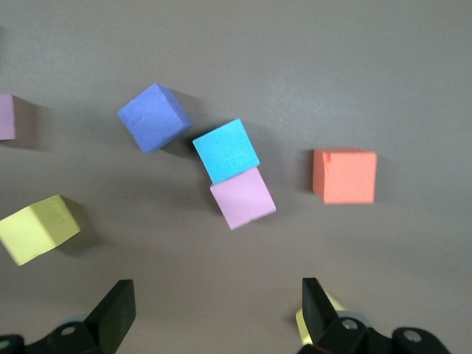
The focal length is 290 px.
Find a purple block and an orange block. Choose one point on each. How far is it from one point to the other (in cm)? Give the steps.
Purple block: at (243, 198), depth ≈ 34.6 cm
Orange block: at (343, 171), depth ≈ 33.0 cm
Gap in the image plane ≈ 12.0 cm
Depth gap = 34.6 - 33.0 = 1.6 cm
Straight-line distance = sqrt(gap in the image plane^2 + depth gap^2) = sqrt(12.0^2 + 1.6^2) = 12.1 cm
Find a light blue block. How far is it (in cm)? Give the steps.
Location: (225, 149)
Edges: (203, 162), (250, 141)
Size in the image = sqrt((250 - 203)^2 + (162 - 141)^2) = 51 px
Physical size ≈ 6.1 cm
Distance from the camera = focal length * physical size / size in the image = 290 * 6.1 / 51 = 34.7 cm
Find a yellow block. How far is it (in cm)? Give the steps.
Location: (37, 228)
Edges: (26, 207), (48, 250)
Size in the image = sqrt((48 - 26)^2 + (250 - 207)^2) = 48 px
Physical size ≈ 6.2 cm
Distance from the camera = focal length * physical size / size in the image = 290 * 6.2 / 48 = 37.5 cm
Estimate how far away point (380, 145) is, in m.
0.38
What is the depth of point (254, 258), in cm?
42.0
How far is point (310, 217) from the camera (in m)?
0.41
